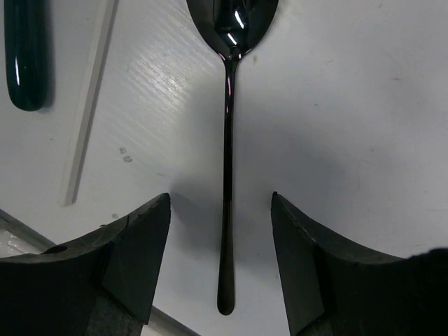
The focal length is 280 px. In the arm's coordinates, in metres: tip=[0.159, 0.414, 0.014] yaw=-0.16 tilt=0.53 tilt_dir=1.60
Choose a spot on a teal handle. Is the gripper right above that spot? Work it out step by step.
Teal handle: at (25, 43)
Going straight down, the gripper lands at: (220, 197)
Error right in the image ≈ -0.088 m
Error up in the image ≈ 0.079 m
Image right, in the arm's axes = (cos(yaw), sin(yaw)) = (cos(-0.16), sin(-0.16)) = (0.987, -0.159)
Image up, in the arm's axes = (-sin(yaw), cos(yaw)) = (0.159, 0.987)
Move = error right * image right + error up * image up = -0.088 * (0.987, -0.159) + 0.079 * (0.159, 0.987) = (-0.074, 0.092) m
Target = tip + move = (0.159, 0.414) + (-0.074, 0.092) = (0.085, 0.506) m
Length of the move = sqrt((-0.074)^2 + 0.092^2) = 0.118 m
Lined up (within 0.02 m)? 0.118 >= 0.02, so no
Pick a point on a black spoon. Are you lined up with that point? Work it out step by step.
Black spoon: at (232, 26)
Going straight down, the gripper lands at: (220, 197)
Error right in the image ≈ 0.008 m
Error up in the image ≈ 0.084 m
Image right, in the arm's axes = (cos(yaw), sin(yaw)) = (cos(-0.16), sin(-0.16)) = (0.987, -0.159)
Image up, in the arm's axes = (-sin(yaw), cos(yaw)) = (0.159, 0.987)
Move = error right * image right + error up * image up = 0.008 * (0.987, -0.159) + 0.084 * (0.159, 0.987) = (0.021, 0.082) m
Target = tip + move = (0.159, 0.414) + (0.021, 0.082) = (0.180, 0.496) m
Length of the move = sqrt(0.021^2 + 0.082^2) = 0.085 m
Lined up (within 0.02 m)? 0.085 >= 0.02, so no
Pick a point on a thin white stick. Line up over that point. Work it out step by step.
Thin white stick: at (103, 20)
Going straight down, the gripper lands at: (220, 197)
Error right in the image ≈ -0.054 m
Error up in the image ≈ 0.089 m
Image right, in the arm's axes = (cos(yaw), sin(yaw)) = (cos(-0.16), sin(-0.16)) = (0.987, -0.159)
Image up, in the arm's axes = (-sin(yaw), cos(yaw)) = (0.159, 0.987)
Move = error right * image right + error up * image up = -0.054 * (0.987, -0.159) + 0.089 * (0.159, 0.987) = (-0.039, 0.096) m
Target = tip + move = (0.159, 0.414) + (-0.039, 0.096) = (0.120, 0.510) m
Length of the move = sqrt((-0.039)^2 + 0.096^2) = 0.104 m
Lined up before the move (within 0.02 m)? 0.104 >= 0.02, so no
